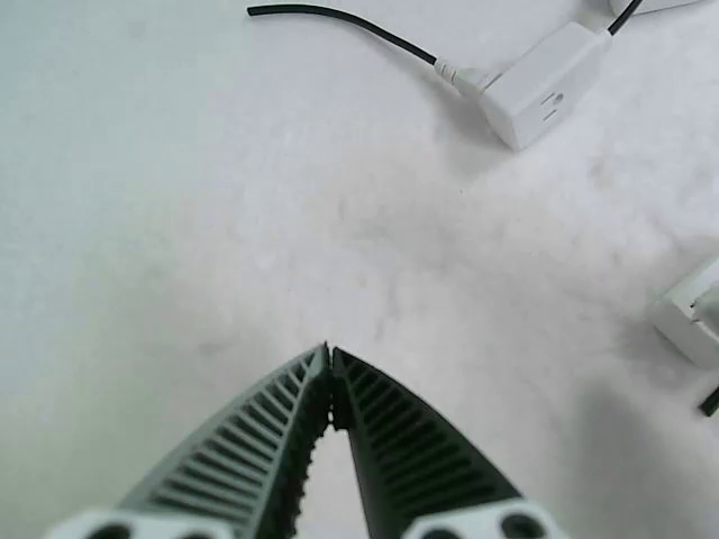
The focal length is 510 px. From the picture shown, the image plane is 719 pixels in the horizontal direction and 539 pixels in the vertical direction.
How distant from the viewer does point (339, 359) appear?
0.121 meters

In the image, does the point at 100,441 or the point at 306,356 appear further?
the point at 100,441

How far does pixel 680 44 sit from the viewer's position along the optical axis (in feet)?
0.660

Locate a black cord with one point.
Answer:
(376, 30)

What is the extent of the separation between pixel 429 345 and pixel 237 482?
0.112 metres

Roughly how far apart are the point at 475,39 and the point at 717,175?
0.106m

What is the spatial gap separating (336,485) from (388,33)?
0.183 meters

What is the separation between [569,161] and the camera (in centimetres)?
19.5

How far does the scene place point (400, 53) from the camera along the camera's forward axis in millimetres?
220

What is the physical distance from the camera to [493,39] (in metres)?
0.215

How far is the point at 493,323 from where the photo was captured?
0.602 ft

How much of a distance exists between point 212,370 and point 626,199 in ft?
0.545

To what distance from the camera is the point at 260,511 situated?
0.077m

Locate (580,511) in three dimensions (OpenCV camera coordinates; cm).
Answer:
(7.4, 7.9, 16.3)

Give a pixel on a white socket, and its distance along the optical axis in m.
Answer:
(545, 84), 0.183 m

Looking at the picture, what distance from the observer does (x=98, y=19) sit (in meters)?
0.252

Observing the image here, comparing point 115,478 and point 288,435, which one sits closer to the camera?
point 288,435

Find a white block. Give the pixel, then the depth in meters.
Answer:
(691, 320), 0.169 meters

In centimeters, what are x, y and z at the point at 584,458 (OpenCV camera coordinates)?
(7.7, 6.4, 16.7)

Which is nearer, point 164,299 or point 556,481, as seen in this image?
point 556,481
